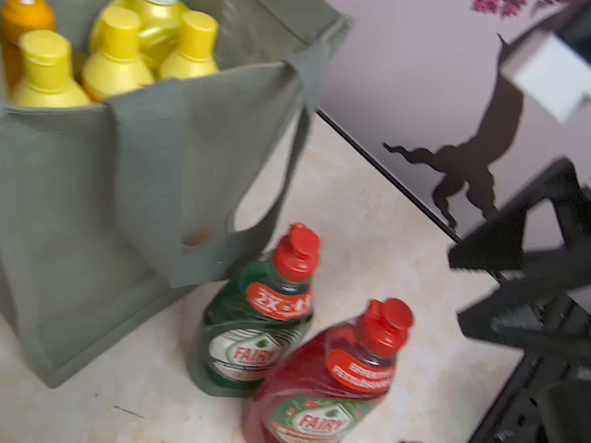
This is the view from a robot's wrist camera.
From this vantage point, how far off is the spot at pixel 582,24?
~18.4 centimeters
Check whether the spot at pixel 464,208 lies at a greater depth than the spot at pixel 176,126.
Yes
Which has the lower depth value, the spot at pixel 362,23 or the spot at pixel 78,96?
The spot at pixel 78,96
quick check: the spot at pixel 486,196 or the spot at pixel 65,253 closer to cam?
The spot at pixel 65,253
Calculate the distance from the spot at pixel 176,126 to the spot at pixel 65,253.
~11.2 centimeters
